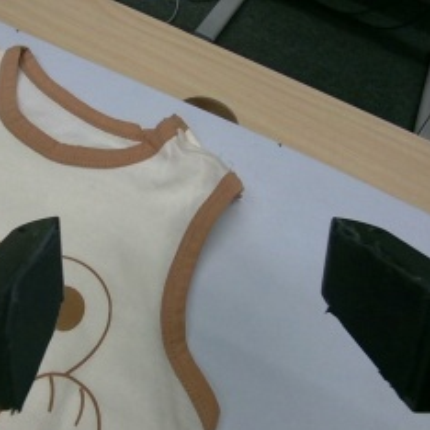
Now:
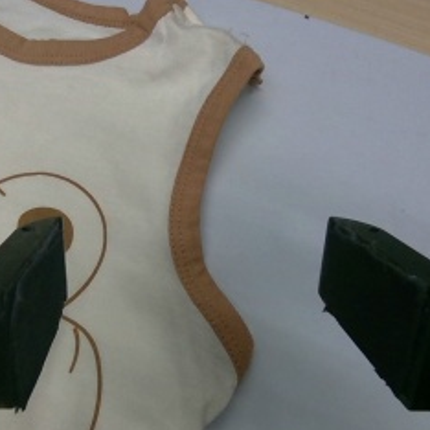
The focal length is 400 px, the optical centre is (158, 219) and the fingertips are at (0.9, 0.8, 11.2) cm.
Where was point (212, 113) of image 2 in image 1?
[201, 222]
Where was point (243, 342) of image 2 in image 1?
[212, 409]
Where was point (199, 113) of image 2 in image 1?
[191, 220]
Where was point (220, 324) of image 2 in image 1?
[195, 394]
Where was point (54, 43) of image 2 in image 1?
[80, 148]
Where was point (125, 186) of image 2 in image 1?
[129, 274]
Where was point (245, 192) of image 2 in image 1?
[222, 286]
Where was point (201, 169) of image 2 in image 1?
[189, 267]
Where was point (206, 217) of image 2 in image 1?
[191, 305]
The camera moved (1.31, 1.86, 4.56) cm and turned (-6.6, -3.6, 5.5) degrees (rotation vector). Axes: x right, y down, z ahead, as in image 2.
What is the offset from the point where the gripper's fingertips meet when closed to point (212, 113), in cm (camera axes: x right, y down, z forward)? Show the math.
In image 1: (201, 222)
Lens distortion: small
Corrected for the turn = (201, 222) rotated by (6.6, 3.6, -5.5) degrees = (225, 170)
Shift in y = 170 - 113 = 57 px
Pixels from centre = 170 - 219 = -49 px
Depth = (focal length * move down - pixels from centre * move ahead) / shift = (400 * 1.86 - (-49) * 4.56) / 57 = (744 - (-223.44)) / 57 = 967.44 / 57 = 17.0 cm
Right of the camera = (x - centre x) * depth / focal length = (212 - 158) * 17.0 / 400 = 2.3 cm
Down from the camera = (y - centre y) * depth / focal length = (113 - 219) * 17.0 / 400 = -4.5 cm
Offset = (right, down, depth) - fingertips = (2.3, -4.5, 17.0) - (0.9, 0.8, 11.2) = (1.4, -5.3, 5.8) cm
Between the fingers? no
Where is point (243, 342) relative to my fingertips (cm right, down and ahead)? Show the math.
In image 1: (212, 409)
Lens distortion: small
Corrected for the turn = (212, 409) rotated by (6.6, 3.6, -5.5) degrees = (250, 350)
Shift in y = 350 - 342 = 8 px, too small to triangulate
Depth by eye ≈ 14.2 cm
Right of the camera = (x - centre x) * depth / focal length = (243 - 158) * 14.2 / 400 = 3.0 cm
Down from the camera = (y - centre y) * depth / focal length = (342 - 219) * 14.2 / 400 = 4.4 cm
Offset = (right, down, depth) - fingertips = (3.0, 4.4, 14.2) - (0.9, 0.8, 11.2) = (2.1, 3.6, 3.0) cm
Between the fingers? no
